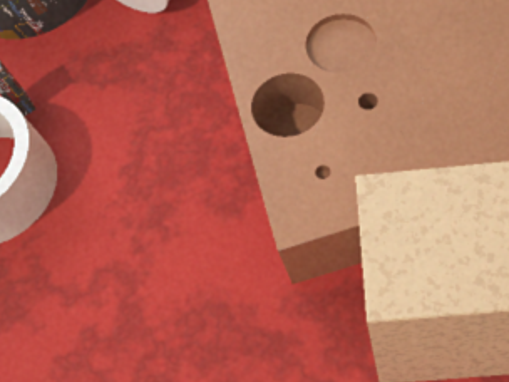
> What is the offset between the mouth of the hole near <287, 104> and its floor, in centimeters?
4
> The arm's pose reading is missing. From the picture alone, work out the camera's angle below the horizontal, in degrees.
63
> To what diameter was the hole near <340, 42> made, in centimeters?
5
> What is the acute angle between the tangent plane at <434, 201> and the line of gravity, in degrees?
90
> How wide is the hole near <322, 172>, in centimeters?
1
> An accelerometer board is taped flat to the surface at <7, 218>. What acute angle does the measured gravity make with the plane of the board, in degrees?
0
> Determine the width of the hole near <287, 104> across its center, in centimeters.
5
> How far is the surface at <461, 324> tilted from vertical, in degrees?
0
